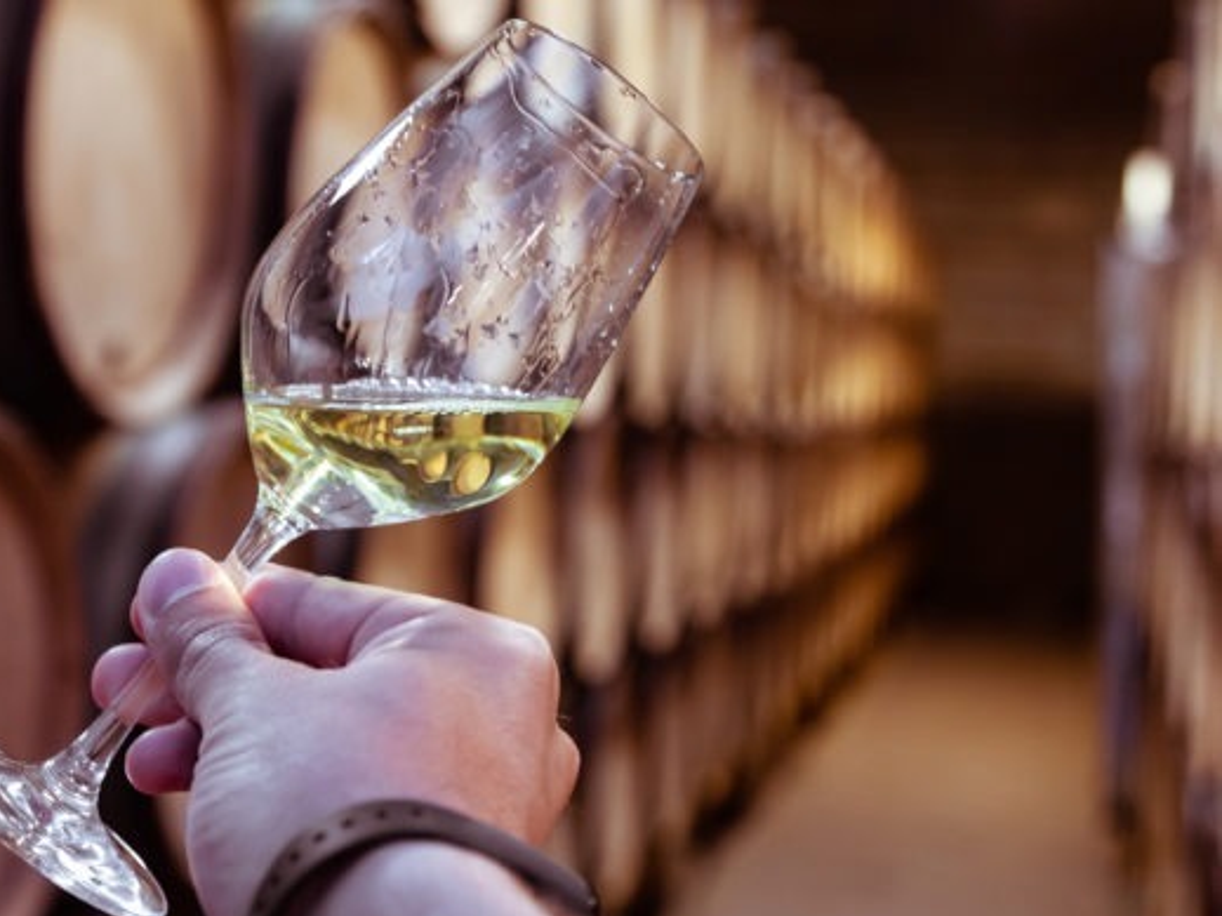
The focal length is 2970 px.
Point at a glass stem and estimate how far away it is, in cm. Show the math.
Position in the image: (149, 679)
Edge pixels: (62, 792), (283, 512)
Size in pixels = √((283 - 62)² + (792 - 512)²) = 357 px
Physical size ≈ 8.0 cm
Distance = focal length × physical size / size in pixels = 2970 × 8.0 / 357 = 66.6 cm
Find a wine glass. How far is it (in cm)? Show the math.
Position in the image: (399, 361)
Edge pixels: (17, 848), (618, 78)
Size in pixels = √((618 - 17)² + (848 - 78)²) = 977 px
Physical size ≈ 21.0 cm
Distance = focal length × physical size / size in pixels = 2970 × 21.0 / 977 = 63.8 cm
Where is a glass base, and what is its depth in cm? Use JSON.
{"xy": [41, 822], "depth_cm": 66.7}
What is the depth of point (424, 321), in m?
0.634
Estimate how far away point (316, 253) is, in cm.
63.7
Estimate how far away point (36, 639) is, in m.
0.964
